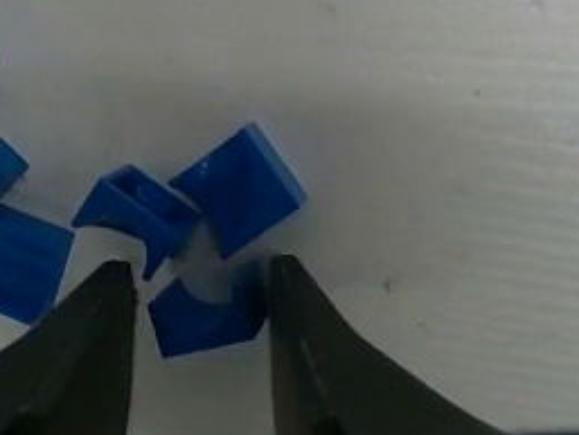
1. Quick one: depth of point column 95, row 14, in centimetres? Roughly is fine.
15 centimetres
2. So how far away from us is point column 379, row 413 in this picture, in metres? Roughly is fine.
0.08 metres
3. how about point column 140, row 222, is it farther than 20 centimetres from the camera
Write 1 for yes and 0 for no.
0
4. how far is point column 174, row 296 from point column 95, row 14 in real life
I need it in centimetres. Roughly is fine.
5 centimetres
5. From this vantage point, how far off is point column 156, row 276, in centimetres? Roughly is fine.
16 centimetres
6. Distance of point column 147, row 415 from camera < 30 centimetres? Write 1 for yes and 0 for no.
1
